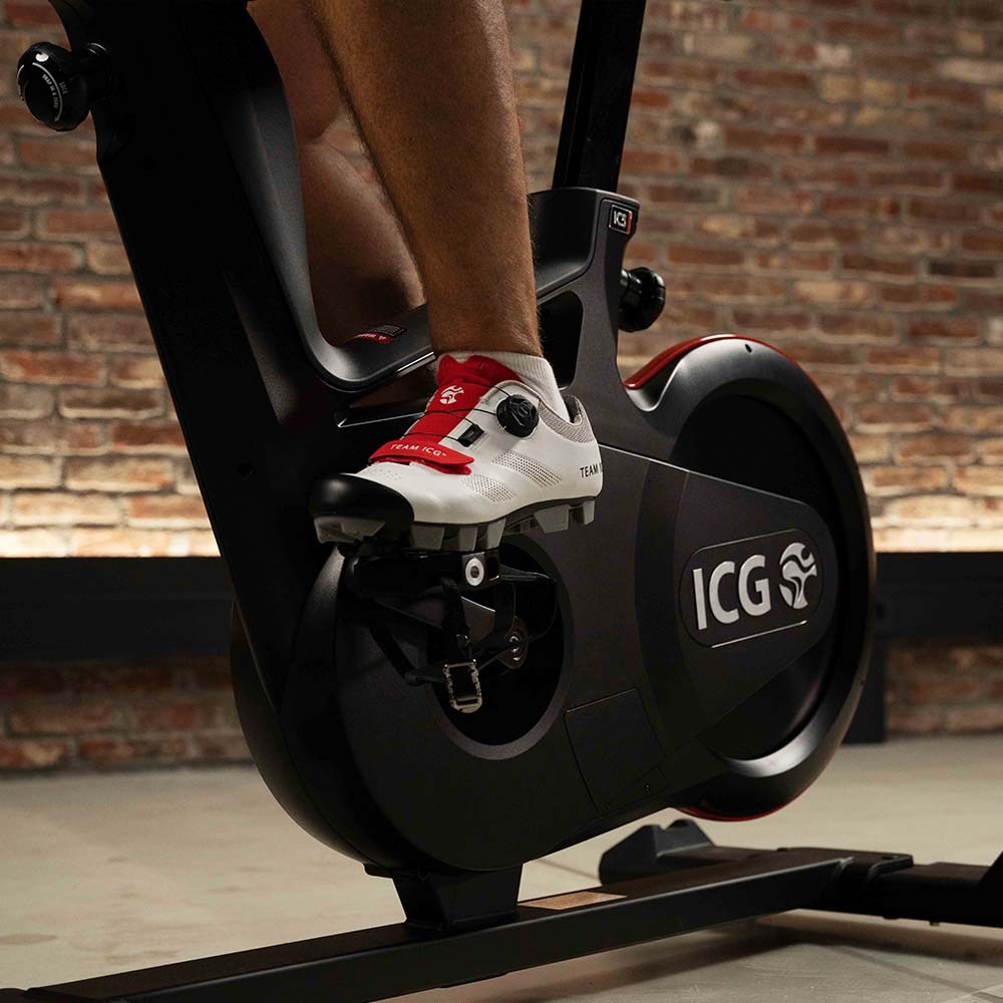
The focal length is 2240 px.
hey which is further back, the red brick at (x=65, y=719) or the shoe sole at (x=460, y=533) The red brick
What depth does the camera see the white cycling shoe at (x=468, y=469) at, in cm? 195.7 cm
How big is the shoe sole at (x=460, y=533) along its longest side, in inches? 9.7 in
